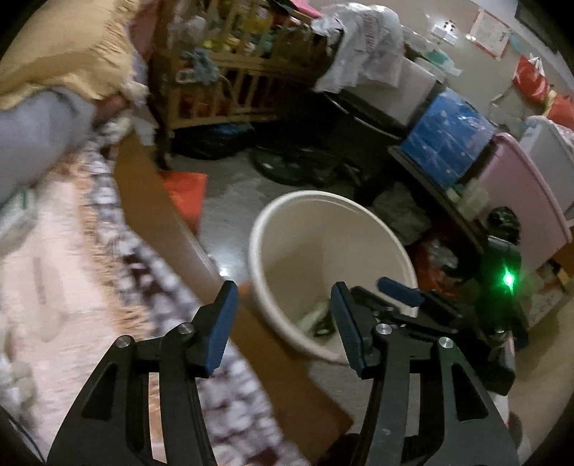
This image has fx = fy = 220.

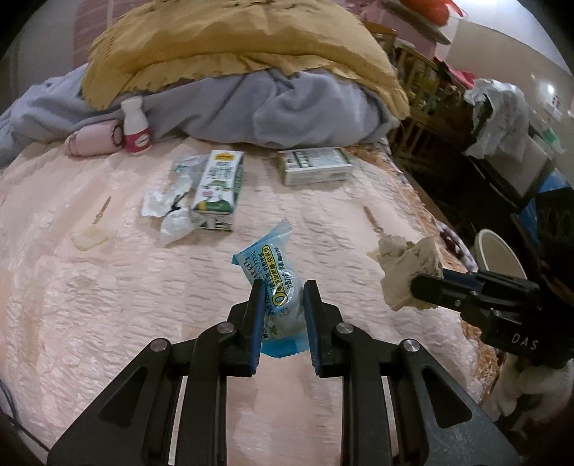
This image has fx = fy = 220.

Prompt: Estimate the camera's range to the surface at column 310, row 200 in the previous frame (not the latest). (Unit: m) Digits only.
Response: 0.346

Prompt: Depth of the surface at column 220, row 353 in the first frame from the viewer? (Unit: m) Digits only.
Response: 0.080

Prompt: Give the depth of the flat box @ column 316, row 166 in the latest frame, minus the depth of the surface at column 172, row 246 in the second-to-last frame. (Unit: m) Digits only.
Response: 0.084

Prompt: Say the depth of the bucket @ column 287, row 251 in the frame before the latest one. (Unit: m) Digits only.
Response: 0.422

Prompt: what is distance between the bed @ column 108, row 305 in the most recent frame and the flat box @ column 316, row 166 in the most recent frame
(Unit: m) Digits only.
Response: 0.309

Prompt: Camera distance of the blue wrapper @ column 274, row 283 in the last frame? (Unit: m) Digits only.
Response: 0.116

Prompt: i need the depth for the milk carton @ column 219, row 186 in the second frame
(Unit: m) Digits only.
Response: 0.238

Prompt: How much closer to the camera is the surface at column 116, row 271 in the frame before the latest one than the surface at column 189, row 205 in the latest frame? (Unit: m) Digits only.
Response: 0.057

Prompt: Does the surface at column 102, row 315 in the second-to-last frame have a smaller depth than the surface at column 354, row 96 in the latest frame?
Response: Yes

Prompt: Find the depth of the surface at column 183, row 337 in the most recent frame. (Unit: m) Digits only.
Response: 0.159

